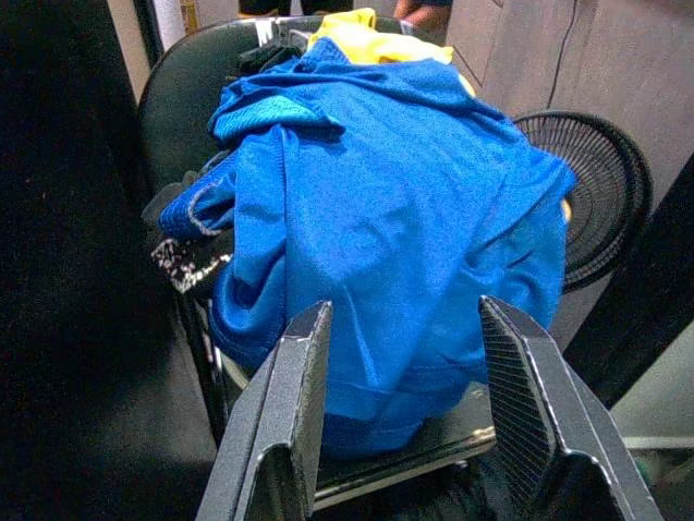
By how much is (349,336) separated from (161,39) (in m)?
1.085

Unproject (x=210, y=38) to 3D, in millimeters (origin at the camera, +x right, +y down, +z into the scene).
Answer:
(-150, -244, 493)

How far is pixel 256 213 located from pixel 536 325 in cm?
18.5

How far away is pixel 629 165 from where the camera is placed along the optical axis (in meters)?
0.680

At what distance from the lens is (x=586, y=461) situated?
0.065 meters

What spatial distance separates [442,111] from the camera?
353 mm

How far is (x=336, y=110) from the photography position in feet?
1.033

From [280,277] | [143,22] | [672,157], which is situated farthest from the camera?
[143,22]

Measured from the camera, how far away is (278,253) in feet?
0.800

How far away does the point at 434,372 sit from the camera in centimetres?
26.3

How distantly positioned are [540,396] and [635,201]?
0.750 m

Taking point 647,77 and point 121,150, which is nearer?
point 121,150

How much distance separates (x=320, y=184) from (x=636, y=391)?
72.3 cm

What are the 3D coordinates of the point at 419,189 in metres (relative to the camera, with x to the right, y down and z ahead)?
(0.045, -0.044, 0.275)

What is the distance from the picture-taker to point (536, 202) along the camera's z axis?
0.301 meters

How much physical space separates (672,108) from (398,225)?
65.1 cm

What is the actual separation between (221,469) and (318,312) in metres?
0.042

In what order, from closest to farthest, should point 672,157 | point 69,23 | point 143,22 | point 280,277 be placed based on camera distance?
point 280,277 → point 69,23 → point 672,157 → point 143,22

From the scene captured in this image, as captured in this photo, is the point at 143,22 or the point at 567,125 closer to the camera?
the point at 567,125

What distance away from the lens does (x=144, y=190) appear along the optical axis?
0.519 meters

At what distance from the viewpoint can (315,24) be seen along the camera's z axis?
1.718 ft

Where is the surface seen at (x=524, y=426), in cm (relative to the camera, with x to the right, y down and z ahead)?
(3.2, 3.0, 7.9)
